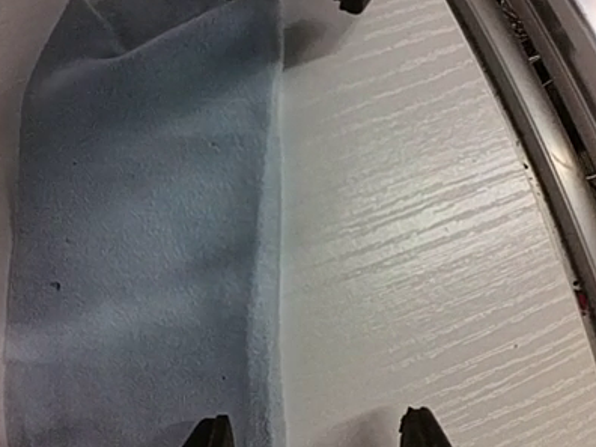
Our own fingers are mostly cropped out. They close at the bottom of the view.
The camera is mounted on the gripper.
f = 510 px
> In this wrist-cam shot, should you move up or down to point straight at the light-blue cloth at <142, 303>?
up
> Quick one: depth of the light-blue cloth at <142, 303>? In cm, please. Number only.
11.7
